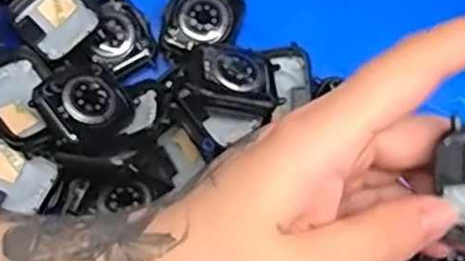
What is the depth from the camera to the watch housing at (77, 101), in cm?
32.7
